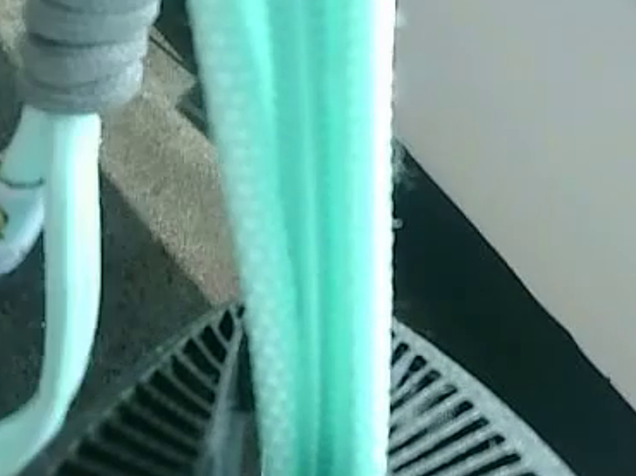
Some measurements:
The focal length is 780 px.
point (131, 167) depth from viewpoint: 49.6cm
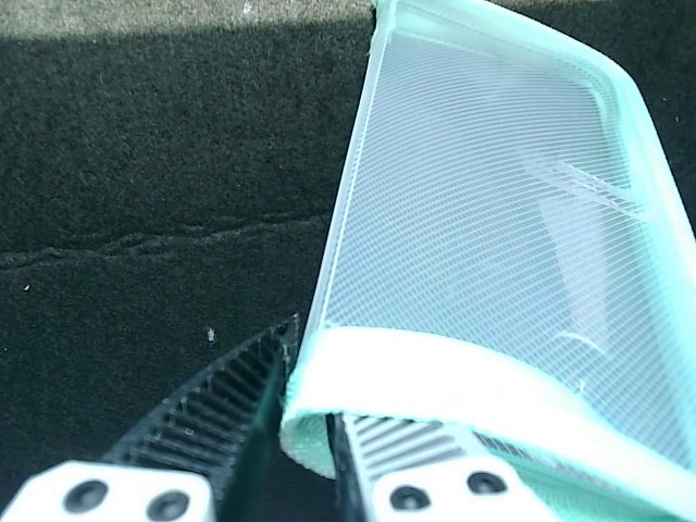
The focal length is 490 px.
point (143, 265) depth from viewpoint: 23.8cm
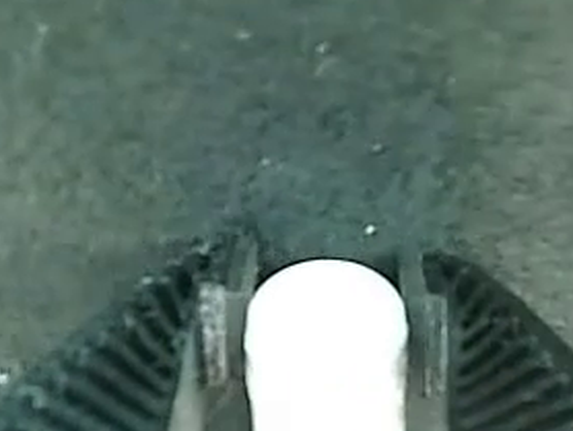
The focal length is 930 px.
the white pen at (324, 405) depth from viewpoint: 11.8cm
